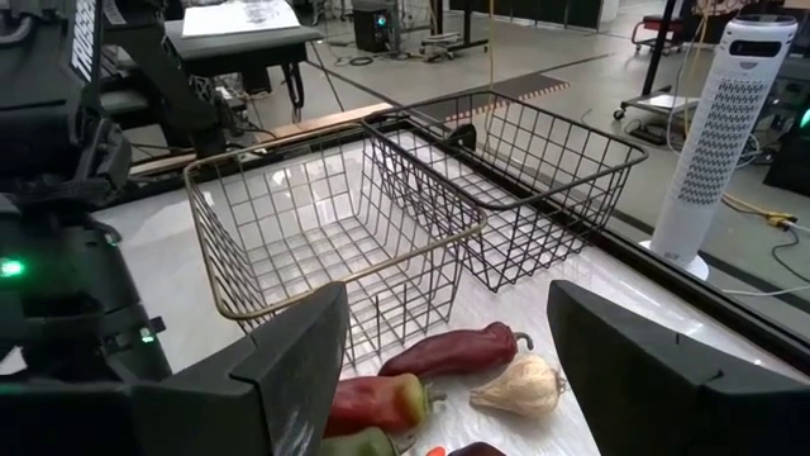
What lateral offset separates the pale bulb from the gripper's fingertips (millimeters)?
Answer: 77 millimeters right to line up with the pale bulb.
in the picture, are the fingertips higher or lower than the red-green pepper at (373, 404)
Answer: In the picture, the fingertips appear higher than the red-green pepper at (373, 404).
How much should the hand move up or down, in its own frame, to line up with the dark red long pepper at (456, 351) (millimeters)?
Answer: For the arm to point straight at the dark red long pepper at (456, 351), its up/down shift in the gripper's own frame is 164 millimeters down.
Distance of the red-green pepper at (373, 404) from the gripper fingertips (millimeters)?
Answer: Around 239 millimeters to the red-green pepper at (373, 404).
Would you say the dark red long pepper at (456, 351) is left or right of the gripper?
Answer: Going by the photo, right.
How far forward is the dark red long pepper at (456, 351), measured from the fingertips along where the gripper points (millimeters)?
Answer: Close to 196 millimeters.
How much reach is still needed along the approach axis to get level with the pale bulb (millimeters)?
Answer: Roughly 157 millimeters ahead of the tips.
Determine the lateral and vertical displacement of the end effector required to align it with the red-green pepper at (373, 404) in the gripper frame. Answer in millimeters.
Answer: The in-plane displacement from the gripper axis to the red-green pepper at (373, 404) amounts to 35 millimeters left and 181 millimeters down.
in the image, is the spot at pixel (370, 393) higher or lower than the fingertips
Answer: In the image, the spot at pixel (370, 393) appears lower than the fingertips.
